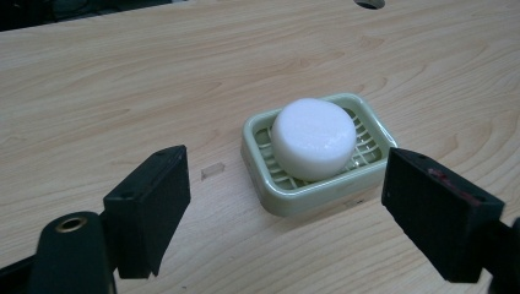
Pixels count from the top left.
From this photo, how wide is the soap, in cm?

6.4 cm

What's the distance to the soap from the camera position, in cm?

19.7 cm

Camera distance of the dish, in cm?

19.4 cm

Determine the distance from the dish seen at column 288, row 199 to the soap seen at column 314, row 139. Measure in cm.

4.8 cm

